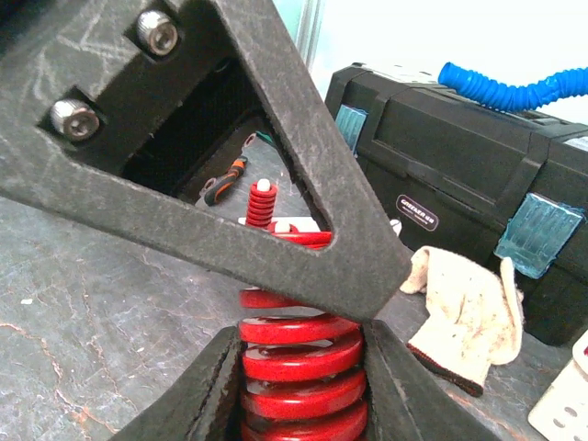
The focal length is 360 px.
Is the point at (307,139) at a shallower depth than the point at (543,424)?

Yes

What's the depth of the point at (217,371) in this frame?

Roughly 69 mm

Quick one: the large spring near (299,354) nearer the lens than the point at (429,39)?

Yes

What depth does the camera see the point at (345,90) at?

Roughly 465 mm

